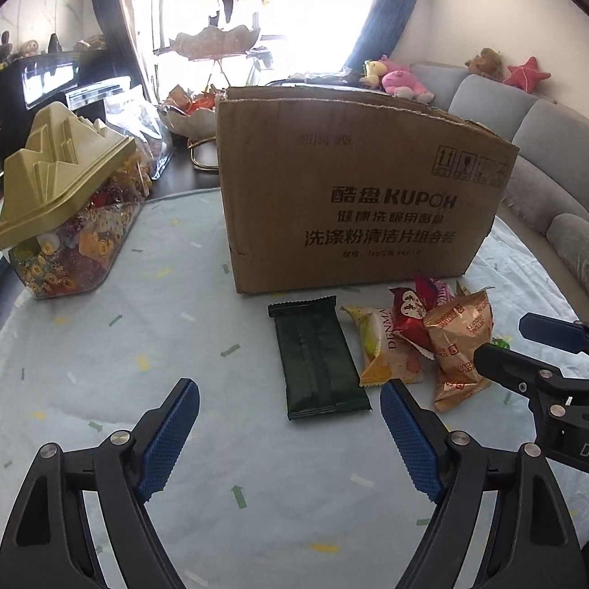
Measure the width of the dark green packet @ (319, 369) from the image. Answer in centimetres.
4.6 centimetres.
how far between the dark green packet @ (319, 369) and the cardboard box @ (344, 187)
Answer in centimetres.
11.6 centimetres.
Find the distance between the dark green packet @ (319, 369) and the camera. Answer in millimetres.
175 millimetres.
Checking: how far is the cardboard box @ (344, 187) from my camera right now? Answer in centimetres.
16.0 centimetres.
